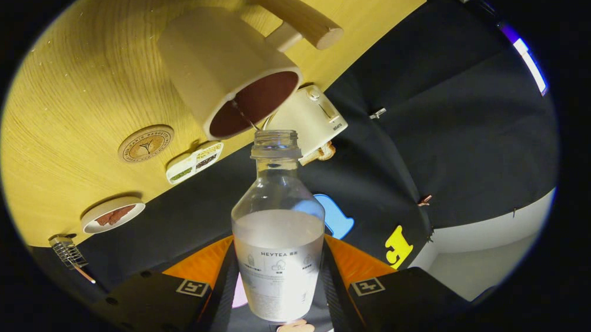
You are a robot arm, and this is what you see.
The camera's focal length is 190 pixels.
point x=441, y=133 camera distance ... 910 millimetres.
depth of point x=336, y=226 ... 867 millimetres.
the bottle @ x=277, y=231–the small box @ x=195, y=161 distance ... 315 millimetres.
